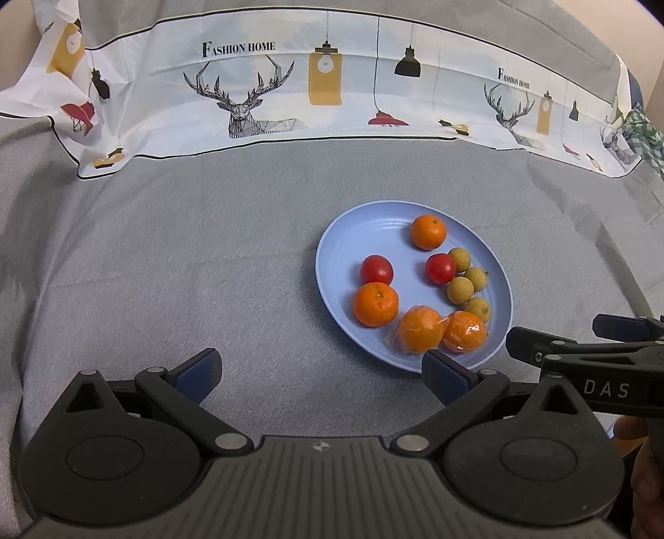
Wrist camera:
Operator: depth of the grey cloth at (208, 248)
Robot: 0.304 m
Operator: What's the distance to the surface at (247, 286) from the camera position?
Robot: 0.282 m
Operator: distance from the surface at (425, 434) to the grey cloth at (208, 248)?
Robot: 0.289 m
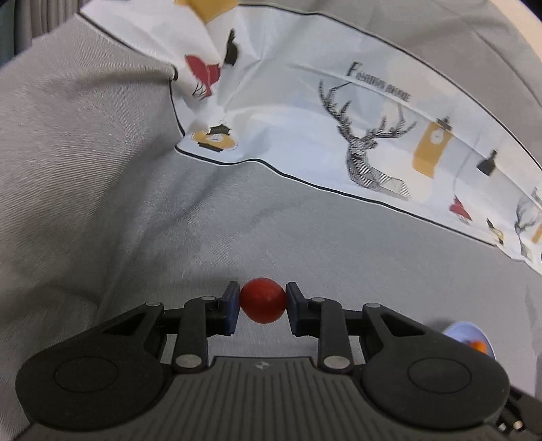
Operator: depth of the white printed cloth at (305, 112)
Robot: 0.390 m
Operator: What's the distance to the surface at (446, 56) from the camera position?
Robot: 0.274 m
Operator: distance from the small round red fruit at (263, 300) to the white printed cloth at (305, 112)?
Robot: 0.350 m
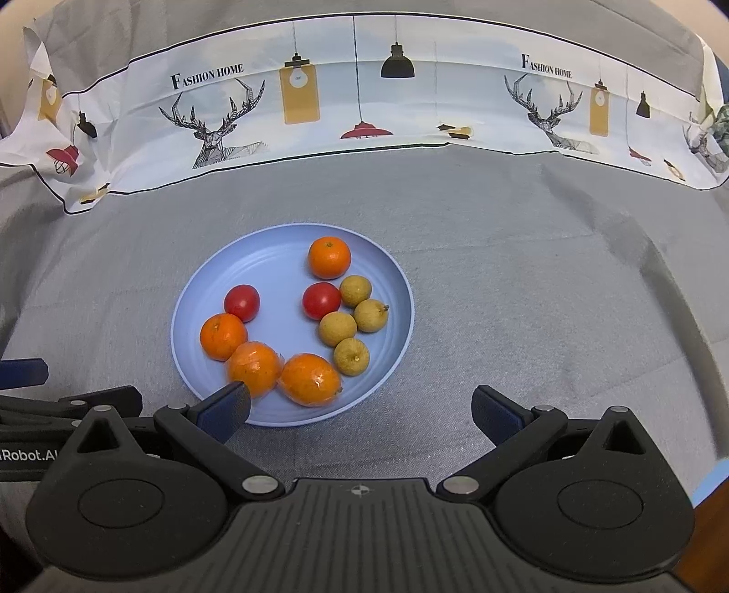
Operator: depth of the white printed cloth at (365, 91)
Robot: 0.510 m
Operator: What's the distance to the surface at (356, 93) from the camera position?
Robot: 0.512 m
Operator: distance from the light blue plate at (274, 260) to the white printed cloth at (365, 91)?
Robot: 0.386 m
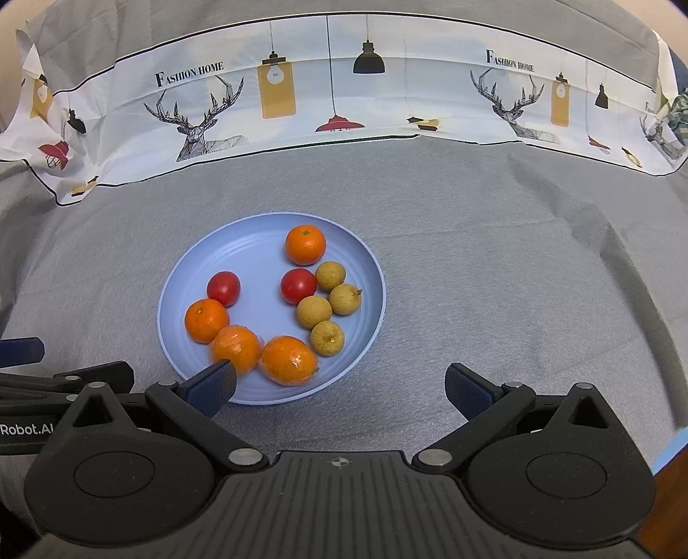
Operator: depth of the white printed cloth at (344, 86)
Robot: 0.510 m
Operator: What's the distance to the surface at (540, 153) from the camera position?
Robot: 0.466 m
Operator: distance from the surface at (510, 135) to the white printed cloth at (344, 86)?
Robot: 0.329 m
